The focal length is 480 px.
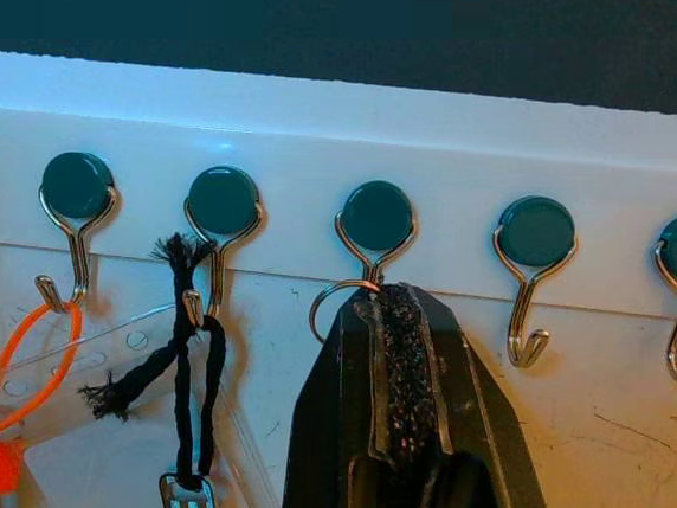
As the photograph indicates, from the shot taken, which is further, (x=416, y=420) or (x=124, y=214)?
(x=124, y=214)

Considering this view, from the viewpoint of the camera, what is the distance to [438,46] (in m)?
0.12

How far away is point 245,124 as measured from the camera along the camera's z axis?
0.13 meters

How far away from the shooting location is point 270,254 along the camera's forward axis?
13.1 cm

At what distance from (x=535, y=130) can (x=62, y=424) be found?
15.2cm

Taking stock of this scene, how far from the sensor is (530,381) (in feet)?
0.43

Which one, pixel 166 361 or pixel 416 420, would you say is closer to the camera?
pixel 416 420

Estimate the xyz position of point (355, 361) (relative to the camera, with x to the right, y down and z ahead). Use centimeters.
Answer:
(0.3, 1.8, 8.1)

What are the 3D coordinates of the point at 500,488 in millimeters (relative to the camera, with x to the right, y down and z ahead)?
(22, 31, 64)

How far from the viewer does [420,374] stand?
79 mm

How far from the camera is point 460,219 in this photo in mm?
126

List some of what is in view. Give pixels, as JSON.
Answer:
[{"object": "silver key ring", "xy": [324, 302]}]

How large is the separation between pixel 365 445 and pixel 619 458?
101 mm

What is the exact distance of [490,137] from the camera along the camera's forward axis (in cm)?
12.4

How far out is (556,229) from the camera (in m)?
0.12

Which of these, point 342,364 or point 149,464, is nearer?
point 342,364

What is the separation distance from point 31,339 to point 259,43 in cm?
10.6

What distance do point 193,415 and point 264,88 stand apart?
9.1 cm
